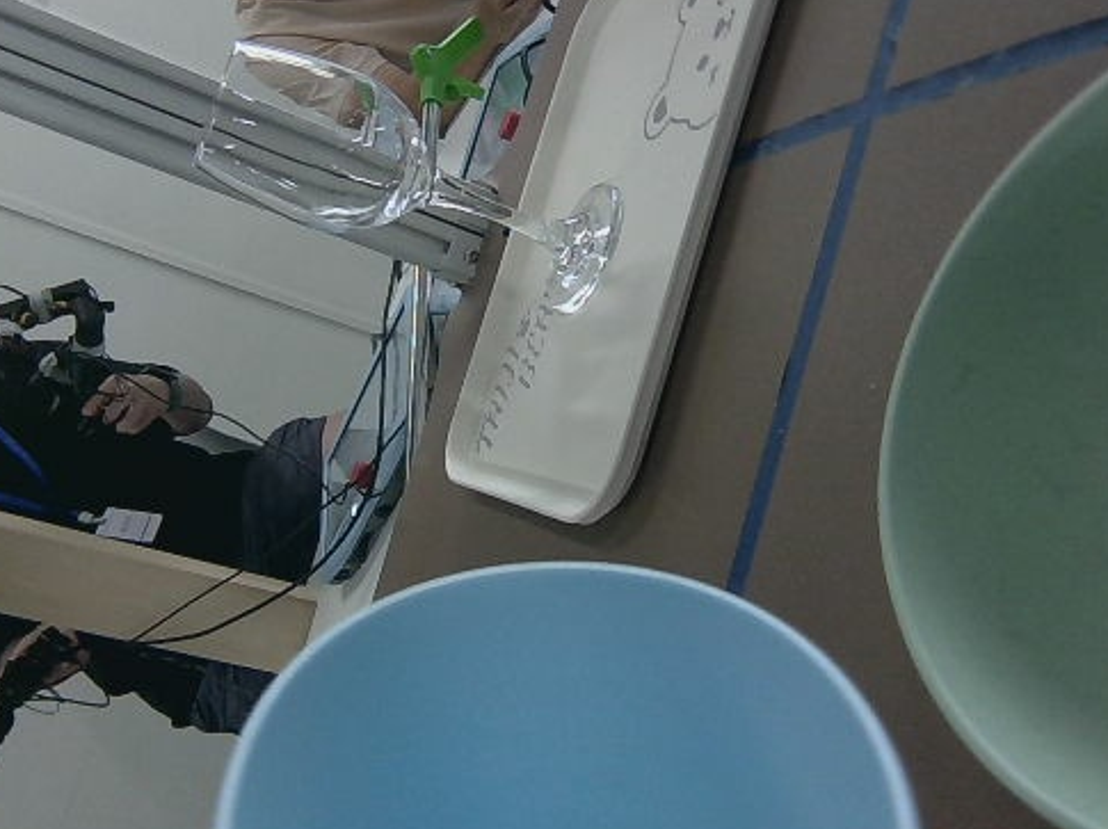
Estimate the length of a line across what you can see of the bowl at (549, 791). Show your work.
Actual size ≈ 9.2 cm
Edge pixels: (245, 731), (880, 731)
Size in the image = 880 - 245 = 635 px
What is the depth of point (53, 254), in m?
2.402
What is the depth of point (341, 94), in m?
0.481
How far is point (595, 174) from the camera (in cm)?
57.1
